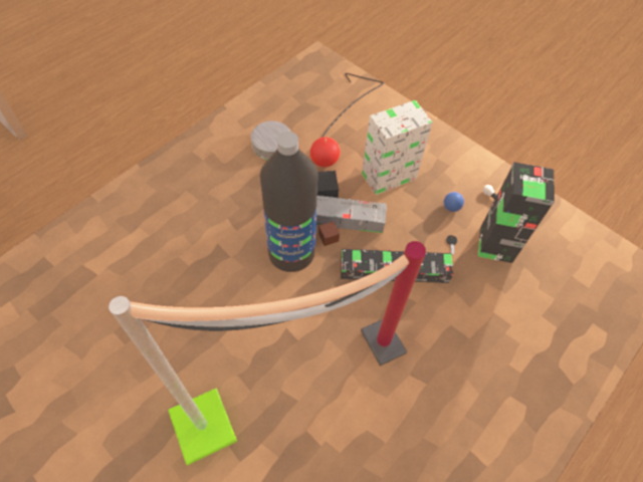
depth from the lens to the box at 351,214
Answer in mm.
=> About 1023 millimeters.
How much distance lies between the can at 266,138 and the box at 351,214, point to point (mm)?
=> Roughly 253 millimeters in a straight line.
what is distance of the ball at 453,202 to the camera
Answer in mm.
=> About 1047 millimeters from the camera.
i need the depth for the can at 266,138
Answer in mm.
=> Depth: 1118 millimeters.
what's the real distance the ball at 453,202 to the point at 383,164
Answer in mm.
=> roughly 161 millimeters
